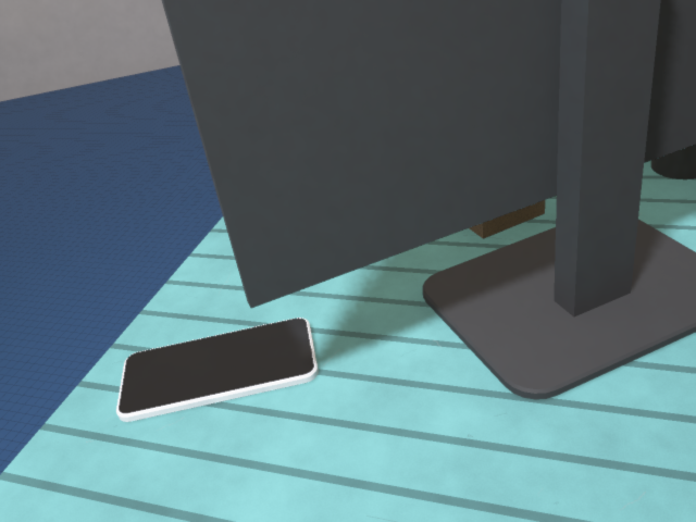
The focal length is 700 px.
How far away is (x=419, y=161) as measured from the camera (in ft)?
1.472

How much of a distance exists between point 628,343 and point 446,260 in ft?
0.619

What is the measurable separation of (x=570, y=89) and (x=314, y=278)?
0.680ft

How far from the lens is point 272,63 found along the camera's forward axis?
380 mm

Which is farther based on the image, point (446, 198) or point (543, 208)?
point (543, 208)

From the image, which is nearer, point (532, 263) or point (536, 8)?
point (536, 8)

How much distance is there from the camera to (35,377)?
178.1 centimetres

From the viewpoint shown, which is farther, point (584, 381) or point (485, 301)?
point (485, 301)

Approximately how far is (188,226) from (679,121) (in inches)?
77.10

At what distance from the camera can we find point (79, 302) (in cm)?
203.7

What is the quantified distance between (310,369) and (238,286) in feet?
0.510

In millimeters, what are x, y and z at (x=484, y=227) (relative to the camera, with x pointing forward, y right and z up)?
(662, 130, 32)

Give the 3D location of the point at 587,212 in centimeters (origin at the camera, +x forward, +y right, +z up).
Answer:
(49.4, 17.0, 3.4)

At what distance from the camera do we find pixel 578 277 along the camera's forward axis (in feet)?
1.716

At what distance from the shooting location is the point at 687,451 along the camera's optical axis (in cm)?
43.9

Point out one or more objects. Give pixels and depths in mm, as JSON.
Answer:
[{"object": "phone", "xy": [216, 369], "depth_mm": 556}]

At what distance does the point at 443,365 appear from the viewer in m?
0.534

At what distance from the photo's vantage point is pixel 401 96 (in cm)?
42.1
